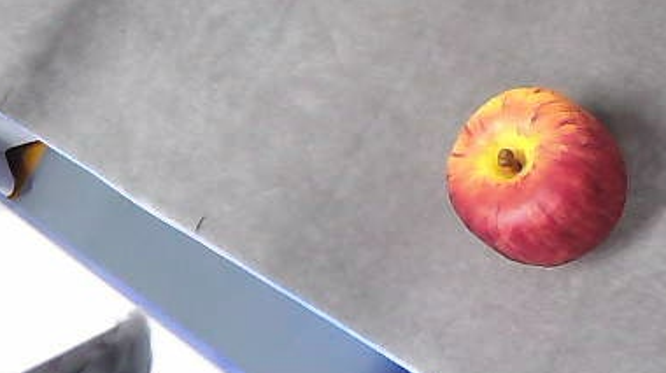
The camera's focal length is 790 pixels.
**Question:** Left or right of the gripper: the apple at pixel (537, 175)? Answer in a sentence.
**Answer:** It's right for the apple at pixel (537, 175).

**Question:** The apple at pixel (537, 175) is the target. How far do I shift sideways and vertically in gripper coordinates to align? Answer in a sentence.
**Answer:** Move the gripper 42 mm right and 32 mm down.

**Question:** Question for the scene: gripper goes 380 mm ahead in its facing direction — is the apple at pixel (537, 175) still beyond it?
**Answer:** no

